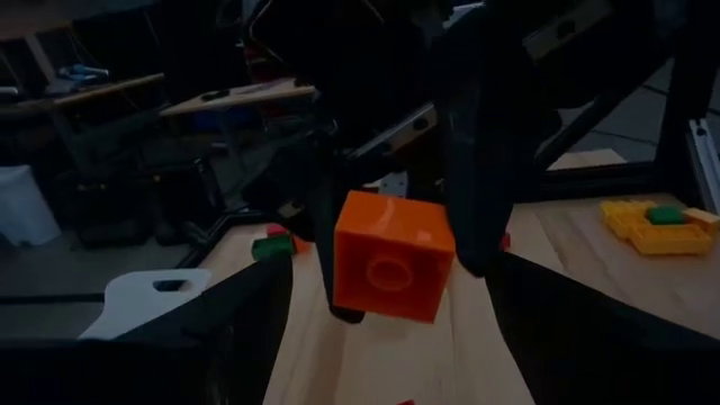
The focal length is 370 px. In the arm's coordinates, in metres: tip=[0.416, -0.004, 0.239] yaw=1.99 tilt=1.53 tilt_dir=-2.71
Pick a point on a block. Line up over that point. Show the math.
Block: pixel (394, 259)
Where the gripper would land: (396, 269)
Gap right in the picture ≈ 0.000 m
Gap up in the picture ≈ -0.012 m, after correcting for the viewing angle (in raw pixels, the point is above the landing spot)
Picture right, in the arm's axes = (cos(yaw), sin(yaw)) = (cos(1.99), sin(1.99)) = (-0.407, 0.913)
Picture up, in the arm's axes = (-sin(yaw), cos(yaw)) = (-0.913, -0.407)
Move = gap right × picture right + gap up × picture up = 0.000 × (-0.407, 0.913) + (-0.012) × (-0.913, -0.407) = (0.011, 0.005) m
New position = tip + move = (0.416, -0.004) + (0.011, 0.005) = (0.427, 0.001) m
Length of the move = √(0.011² + 0.005²) = 0.012 m
Lined up before the move (within 0.02 m)? 0.012 < 0.02, so yes
